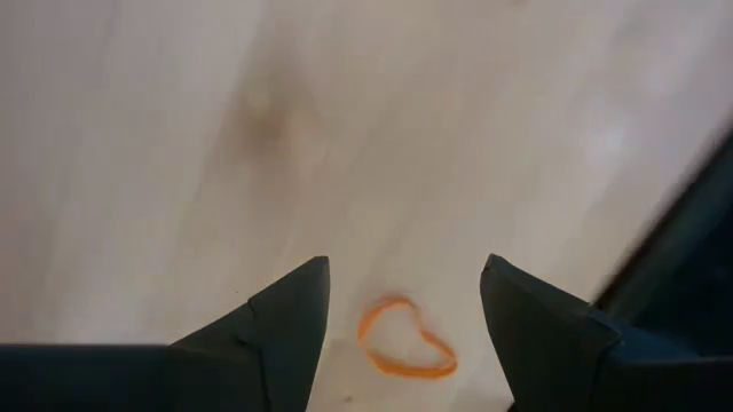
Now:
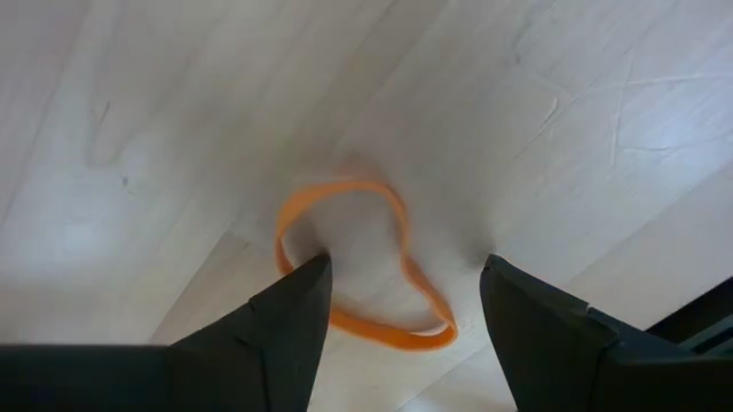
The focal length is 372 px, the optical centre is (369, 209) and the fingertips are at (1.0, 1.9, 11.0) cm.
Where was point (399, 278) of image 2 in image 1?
[420, 342]
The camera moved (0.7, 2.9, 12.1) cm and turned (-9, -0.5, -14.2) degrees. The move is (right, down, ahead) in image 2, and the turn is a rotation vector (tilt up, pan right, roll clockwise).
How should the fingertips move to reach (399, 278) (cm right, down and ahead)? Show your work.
Same point in image 1: (420, 342)
Lens distortion: small
Corrected for the turn = (420, 342) rotated by (9, 0.5, 14.2) degrees = (395, 288)
Shift in y = 288 - 278 = 10 px
Pixels from centre = 288 - 209 = 79 px
Depth = (focal length * move down - pixels from centre * move ahead) / shift = (372 * 2.9 - 79 * 12.1) / 10 = (1078.8 - 955.9) / 10 = 122.9 / 10 = 12.3 cm
Right of the camera = (x - centre x) * depth / focal length = (399 - 369) * 12.3 / 372 = 1.0 cm
Down from the camera = (y - centre y) * depth / focal length = (278 - 209) * 12.3 / 372 = 2.3 cm
Offset = (right, down, depth) - fingertips = (1.0, 2.3, 12.3) - (1.0, 1.9, 11.0) = (0.0, 0.4, 1.3) cm
Would the fingertips close on that exact spot? maybe
